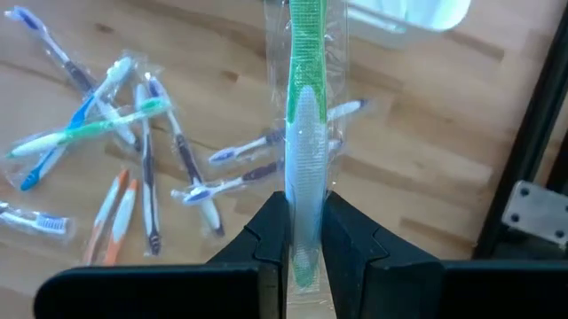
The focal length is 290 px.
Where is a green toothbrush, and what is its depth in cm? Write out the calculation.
Location: (306, 107)
Opposite edges: (286, 143), (327, 143)
Size in pixels = 327 - 286 = 41 px
True size: about 1.4 cm
Depth = focal length * true size / size in pixels = 290 * 1.4 / 41 = 9.9 cm
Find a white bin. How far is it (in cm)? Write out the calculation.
Location: (389, 22)
Opposite edges: (349, 24), (457, 24)
Size in pixels = 457 - 349 = 108 px
True size: about 9.4 cm
Depth = focal length * true size / size in pixels = 290 * 9.4 / 108 = 25.2 cm
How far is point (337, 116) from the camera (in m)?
0.321
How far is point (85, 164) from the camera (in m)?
0.318
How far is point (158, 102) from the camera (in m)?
0.311
